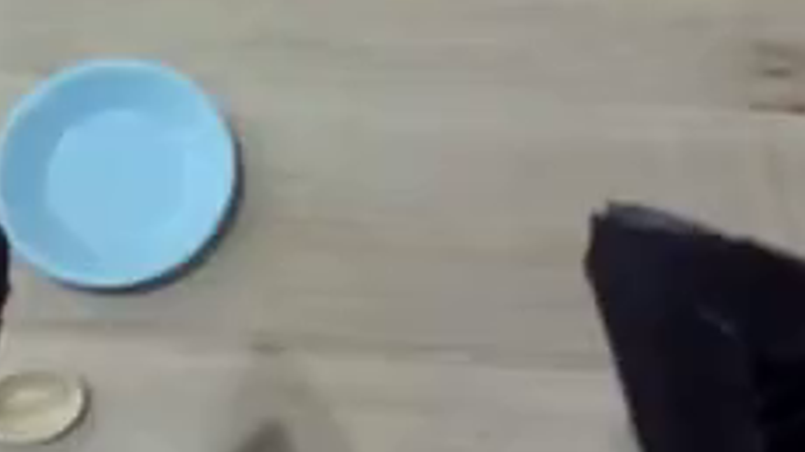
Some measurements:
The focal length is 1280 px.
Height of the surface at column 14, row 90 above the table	0 millimetres
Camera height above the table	390 millimetres
